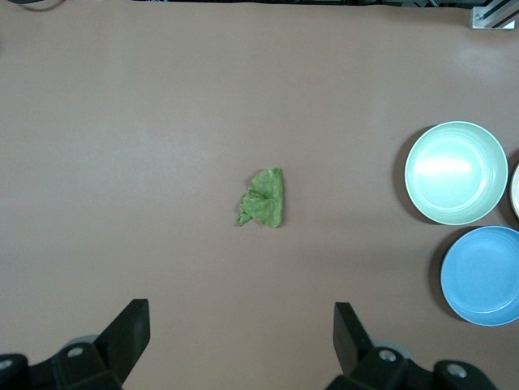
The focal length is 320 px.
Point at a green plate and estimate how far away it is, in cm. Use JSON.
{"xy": [456, 166], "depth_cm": 61.1}
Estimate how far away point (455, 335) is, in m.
0.636
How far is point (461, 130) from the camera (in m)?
0.602
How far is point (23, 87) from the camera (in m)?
0.610
